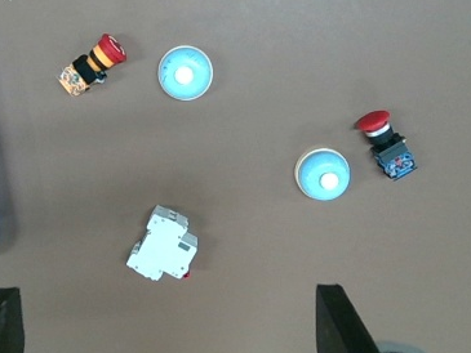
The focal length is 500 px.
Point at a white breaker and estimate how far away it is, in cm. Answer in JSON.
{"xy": [165, 250], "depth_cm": 59.2}
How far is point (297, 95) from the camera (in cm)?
59.8
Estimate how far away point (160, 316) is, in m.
0.640
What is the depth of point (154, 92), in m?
0.600
